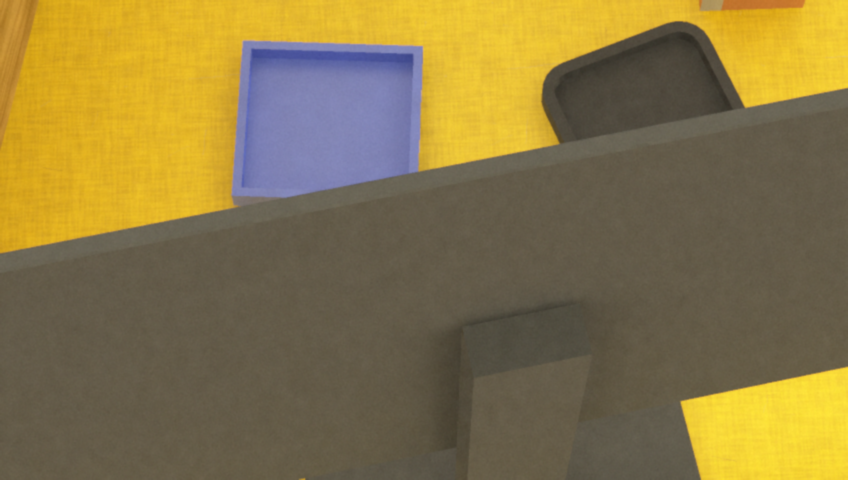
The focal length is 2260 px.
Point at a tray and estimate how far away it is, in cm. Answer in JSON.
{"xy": [324, 117], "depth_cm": 136.9}
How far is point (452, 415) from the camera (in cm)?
115.8
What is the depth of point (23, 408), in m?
1.008
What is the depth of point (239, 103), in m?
1.359
